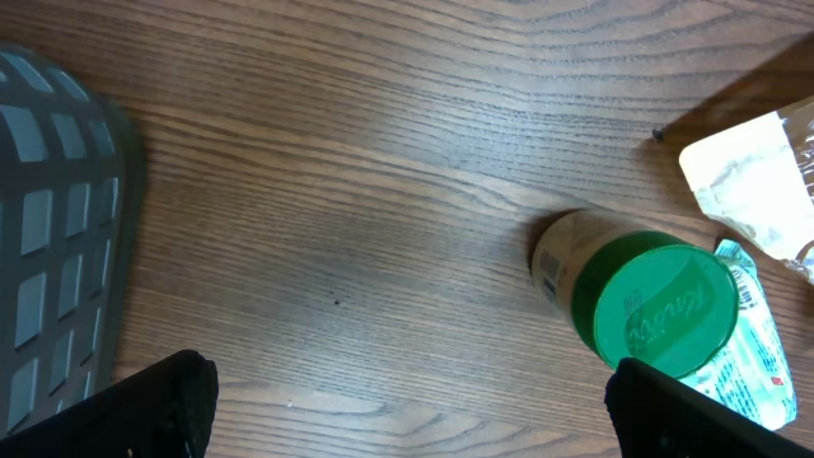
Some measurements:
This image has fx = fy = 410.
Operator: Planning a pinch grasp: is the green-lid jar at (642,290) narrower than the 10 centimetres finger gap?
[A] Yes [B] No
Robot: [A] Yes
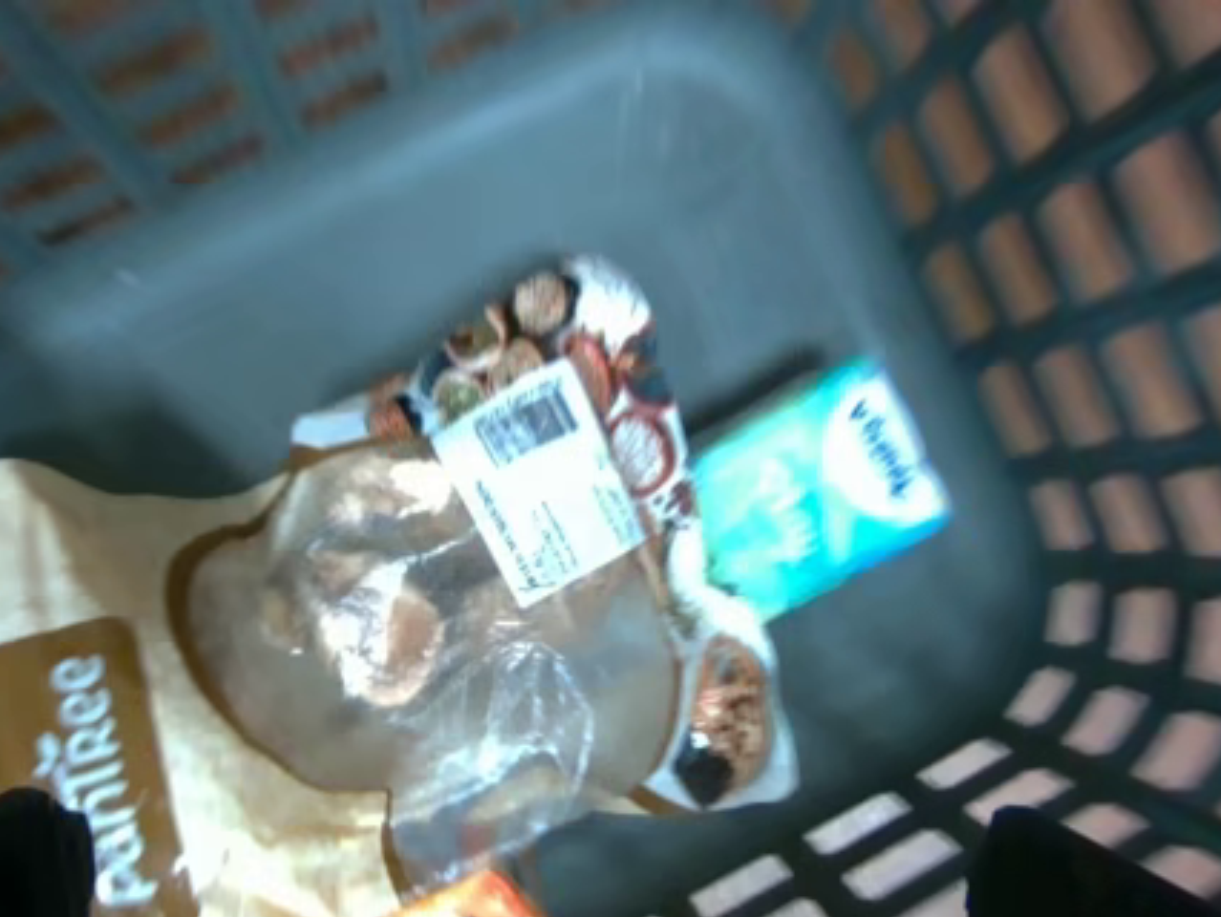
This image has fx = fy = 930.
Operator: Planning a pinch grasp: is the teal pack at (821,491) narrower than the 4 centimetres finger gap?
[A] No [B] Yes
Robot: [A] No
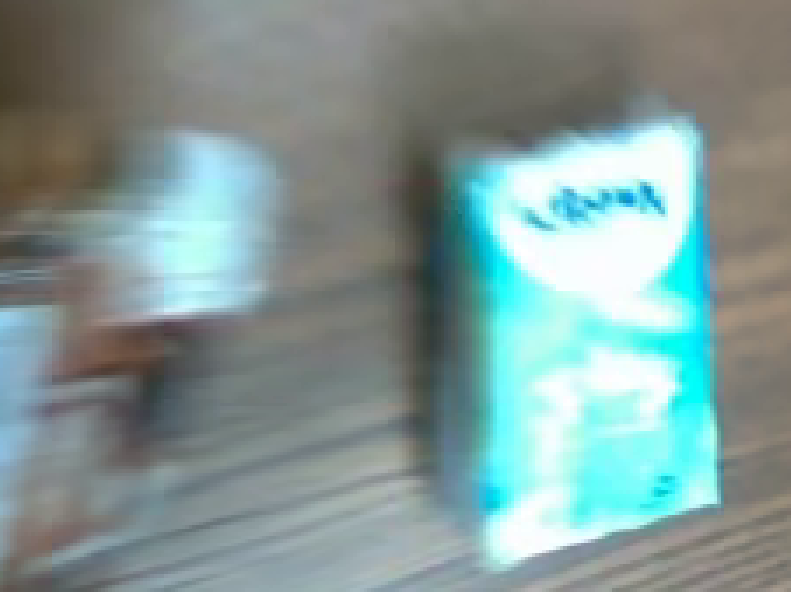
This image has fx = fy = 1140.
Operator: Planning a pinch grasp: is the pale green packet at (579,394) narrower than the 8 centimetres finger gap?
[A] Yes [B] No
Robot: [A] Yes
